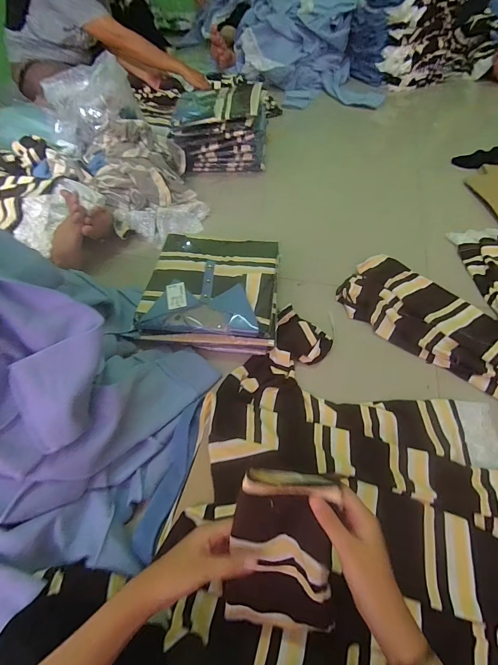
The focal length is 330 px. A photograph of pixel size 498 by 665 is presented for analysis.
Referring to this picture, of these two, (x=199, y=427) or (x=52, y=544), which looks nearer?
(x=52, y=544)

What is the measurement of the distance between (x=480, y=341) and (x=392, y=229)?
38.4 centimetres

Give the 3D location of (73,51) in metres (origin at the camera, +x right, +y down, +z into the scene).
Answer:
(-0.696, -1.114, 1.305)

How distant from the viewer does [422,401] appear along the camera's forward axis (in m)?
0.584

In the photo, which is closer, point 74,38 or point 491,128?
point 74,38

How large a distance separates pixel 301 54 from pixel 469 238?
1135 mm

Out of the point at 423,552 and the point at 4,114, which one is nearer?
the point at 423,552

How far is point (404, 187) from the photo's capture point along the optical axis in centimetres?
102.5

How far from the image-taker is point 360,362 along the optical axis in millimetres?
647

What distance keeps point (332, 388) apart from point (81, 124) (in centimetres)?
116.7

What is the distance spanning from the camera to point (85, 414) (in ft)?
1.462

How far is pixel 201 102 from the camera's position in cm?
106.0

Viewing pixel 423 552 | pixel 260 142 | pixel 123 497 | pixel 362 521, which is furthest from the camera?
pixel 260 142

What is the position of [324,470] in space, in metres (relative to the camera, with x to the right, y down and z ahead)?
(0.116, 0.211, 0.503)

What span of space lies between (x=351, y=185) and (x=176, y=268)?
2.187 feet

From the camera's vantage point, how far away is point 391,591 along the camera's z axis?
0.280m

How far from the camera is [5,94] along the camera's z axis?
4.539 ft

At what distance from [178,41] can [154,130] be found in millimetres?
1349

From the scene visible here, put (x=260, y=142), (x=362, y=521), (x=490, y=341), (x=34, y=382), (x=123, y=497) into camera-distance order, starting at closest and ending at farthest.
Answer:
(x=362, y=521), (x=34, y=382), (x=123, y=497), (x=490, y=341), (x=260, y=142)

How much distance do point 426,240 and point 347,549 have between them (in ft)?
2.572

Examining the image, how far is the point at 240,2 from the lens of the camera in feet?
5.635

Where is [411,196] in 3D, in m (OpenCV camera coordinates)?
(0.490, -0.410, 0.993)

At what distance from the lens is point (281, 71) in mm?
1437
